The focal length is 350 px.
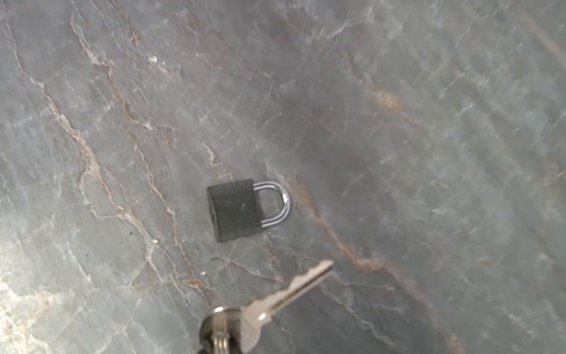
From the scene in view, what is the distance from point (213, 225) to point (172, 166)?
4.3cm

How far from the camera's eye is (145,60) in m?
0.22

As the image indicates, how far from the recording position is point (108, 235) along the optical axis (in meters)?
0.19

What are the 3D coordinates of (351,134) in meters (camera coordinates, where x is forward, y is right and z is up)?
(0.265, 0.046, 0.029)

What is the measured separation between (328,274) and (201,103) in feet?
0.44

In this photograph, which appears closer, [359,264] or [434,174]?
[359,264]

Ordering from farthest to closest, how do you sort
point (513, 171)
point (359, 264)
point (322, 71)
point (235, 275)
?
point (513, 171)
point (322, 71)
point (359, 264)
point (235, 275)

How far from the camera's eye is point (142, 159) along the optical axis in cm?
20.7

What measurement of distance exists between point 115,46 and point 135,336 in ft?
0.56

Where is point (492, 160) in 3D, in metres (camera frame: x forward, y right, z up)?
(0.306, 0.156, 0.012)

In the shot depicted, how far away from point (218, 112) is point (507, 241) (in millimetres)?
229

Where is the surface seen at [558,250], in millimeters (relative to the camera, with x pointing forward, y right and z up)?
(310, 201, -51)

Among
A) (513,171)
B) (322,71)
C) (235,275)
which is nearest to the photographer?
(235,275)

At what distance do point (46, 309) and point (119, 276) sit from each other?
0.135 feet

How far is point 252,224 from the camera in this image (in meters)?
0.21

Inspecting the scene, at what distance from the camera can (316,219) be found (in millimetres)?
242

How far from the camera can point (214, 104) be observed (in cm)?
23.1

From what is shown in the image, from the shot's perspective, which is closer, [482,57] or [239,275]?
[239,275]

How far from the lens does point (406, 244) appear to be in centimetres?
26.3

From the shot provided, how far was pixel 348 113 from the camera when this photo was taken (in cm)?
26.8

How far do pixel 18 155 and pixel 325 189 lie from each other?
7.68 inches

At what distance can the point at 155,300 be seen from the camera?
7.68 inches

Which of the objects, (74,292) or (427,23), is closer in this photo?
(74,292)
